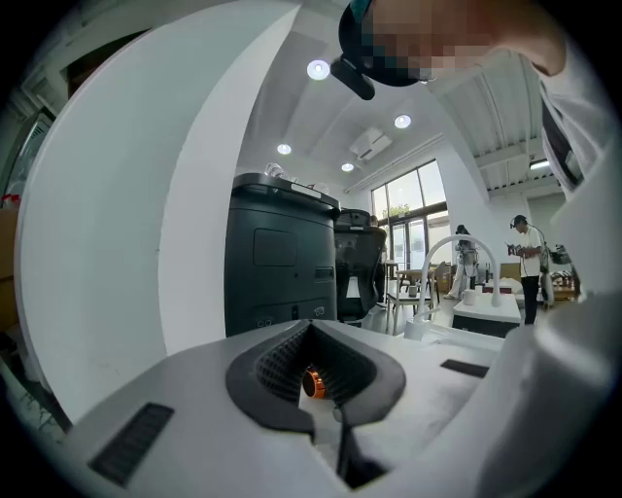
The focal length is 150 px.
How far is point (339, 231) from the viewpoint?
1.044 metres

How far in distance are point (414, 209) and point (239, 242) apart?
259.26 inches

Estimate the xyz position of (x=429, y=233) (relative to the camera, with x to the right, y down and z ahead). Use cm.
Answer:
(452.8, -50.9, 467.1)

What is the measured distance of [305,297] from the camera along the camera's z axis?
21.31 inches

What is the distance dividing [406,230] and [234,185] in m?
6.590

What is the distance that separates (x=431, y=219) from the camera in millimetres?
4635

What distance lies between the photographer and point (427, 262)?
347 millimetres

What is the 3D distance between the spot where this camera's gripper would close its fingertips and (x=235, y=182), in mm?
466

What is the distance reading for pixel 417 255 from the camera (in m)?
4.958

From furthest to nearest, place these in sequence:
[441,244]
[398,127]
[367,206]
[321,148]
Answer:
[367,206] → [321,148] → [398,127] → [441,244]

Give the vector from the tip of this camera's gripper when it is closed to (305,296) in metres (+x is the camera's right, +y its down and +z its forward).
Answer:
(-0.023, 0.132, 0.432)

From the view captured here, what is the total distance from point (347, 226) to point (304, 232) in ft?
1.780

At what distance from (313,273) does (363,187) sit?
24.928 ft

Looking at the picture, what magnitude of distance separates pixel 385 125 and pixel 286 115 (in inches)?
142.71

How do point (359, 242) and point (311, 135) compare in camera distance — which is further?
point (311, 135)

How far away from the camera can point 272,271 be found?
18.65 inches

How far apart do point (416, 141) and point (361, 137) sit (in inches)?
81.60

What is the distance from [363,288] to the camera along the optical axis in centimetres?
105.7

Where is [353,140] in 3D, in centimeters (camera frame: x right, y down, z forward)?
(178.0, -435.2, 509.1)

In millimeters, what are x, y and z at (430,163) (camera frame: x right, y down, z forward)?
(4760, -3303, 4384)

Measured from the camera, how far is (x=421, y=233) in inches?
193.50

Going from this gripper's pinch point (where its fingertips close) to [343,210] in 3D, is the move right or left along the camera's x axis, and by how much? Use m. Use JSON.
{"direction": "right", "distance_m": 0.245}

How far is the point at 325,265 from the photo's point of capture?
623 millimetres

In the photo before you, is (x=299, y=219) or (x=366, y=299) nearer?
(x=299, y=219)

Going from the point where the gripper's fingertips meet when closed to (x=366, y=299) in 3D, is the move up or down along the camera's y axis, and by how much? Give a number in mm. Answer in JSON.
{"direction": "down", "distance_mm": 342}

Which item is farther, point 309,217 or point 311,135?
point 311,135

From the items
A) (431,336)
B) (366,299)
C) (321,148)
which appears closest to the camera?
(431,336)
